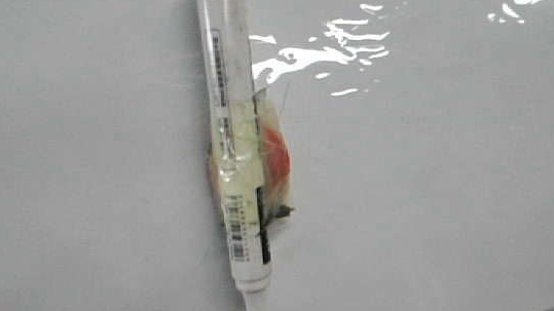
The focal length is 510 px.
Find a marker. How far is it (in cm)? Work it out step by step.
Pixel: (237, 167)
Endpoints: (218, 167), (262, 162)
Size in pixels = √((262 − 218)² + (167 − 162)²) = 44 px
Real size ≈ 1.7 cm
Depth = focal length × real size ÷ size in pixels = 510 × 1.7 ÷ 44 = 19.7 cm
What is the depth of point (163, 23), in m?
0.187
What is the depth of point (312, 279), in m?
0.219
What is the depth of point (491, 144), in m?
0.224
